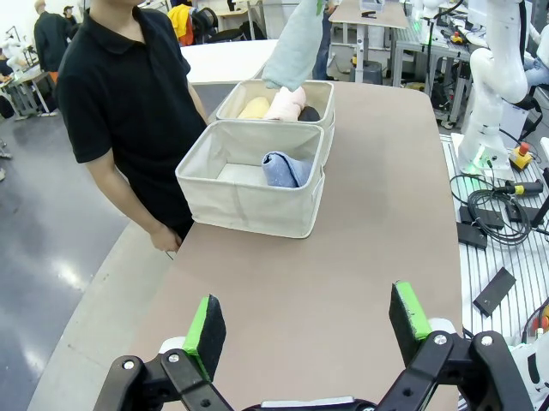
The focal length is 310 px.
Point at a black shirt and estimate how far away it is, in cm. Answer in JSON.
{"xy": [124, 100], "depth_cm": 62.7}
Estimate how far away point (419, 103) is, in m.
0.98
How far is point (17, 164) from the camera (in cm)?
281.3
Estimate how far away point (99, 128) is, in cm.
61.8
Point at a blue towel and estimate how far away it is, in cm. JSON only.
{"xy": [285, 171], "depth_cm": 56.3}
